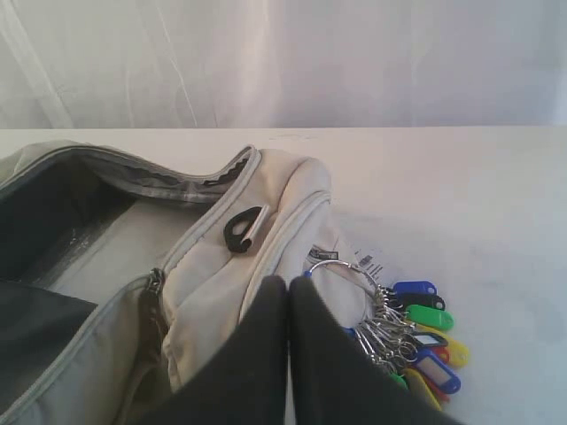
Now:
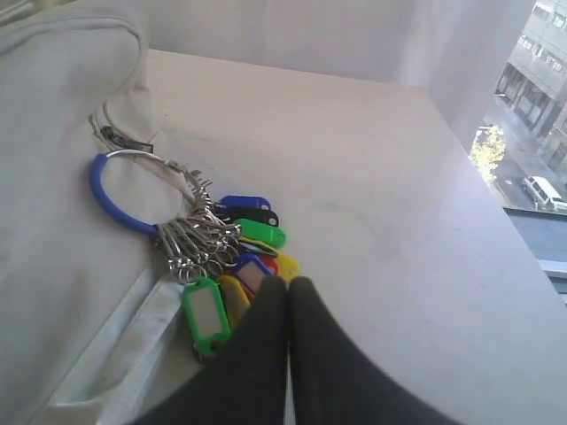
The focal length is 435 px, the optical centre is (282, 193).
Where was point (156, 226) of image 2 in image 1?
[352, 329]
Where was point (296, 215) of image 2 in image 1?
[460, 296]
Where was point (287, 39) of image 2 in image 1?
[434, 97]
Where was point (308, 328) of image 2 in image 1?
on the gripper
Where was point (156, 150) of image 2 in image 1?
[340, 255]
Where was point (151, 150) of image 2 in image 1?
[337, 257]
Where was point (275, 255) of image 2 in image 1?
[446, 344]
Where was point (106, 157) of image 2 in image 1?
[310, 272]
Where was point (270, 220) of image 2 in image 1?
[437, 304]
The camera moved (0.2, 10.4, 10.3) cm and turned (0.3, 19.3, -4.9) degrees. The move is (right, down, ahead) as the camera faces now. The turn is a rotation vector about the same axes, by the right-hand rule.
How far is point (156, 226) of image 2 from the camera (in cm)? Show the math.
Same point in image 1: (352, 329)
Lens distortion: small
With the camera's turn undone = (352, 329) rotated by (-0.3, -19.3, 4.9) degrees = (192, 332)
Parallax in y = 332 - 226 = 106 px
Pixels from centre = 332 - 193 = 139 px
Depth = (focal length * move down - pixels from centre * move ahead) / parallax = (435 * 10.4 - 139 * 10.3) / 106 = (4524 - 1431.7) / 106 = 3092.3 / 106 = 29.2 cm
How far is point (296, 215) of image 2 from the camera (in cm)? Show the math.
Same point in image 1: (460, 296)
Lens distortion: small
With the camera's turn undone = (460, 296) rotated by (-0.3, -19.3, 4.9) degrees = (296, 299)
Parallax in y = 299 - 215 = 84 px
Pixels from centre = 299 - 193 = 106 px
Depth = (focal length * move down - pixels from centre * move ahead) / parallax = (435 * 10.4 - 106 * 10.3) / 84 = (4524 - 1091.8) / 84 = 3432.2 / 84 = 40.9 cm
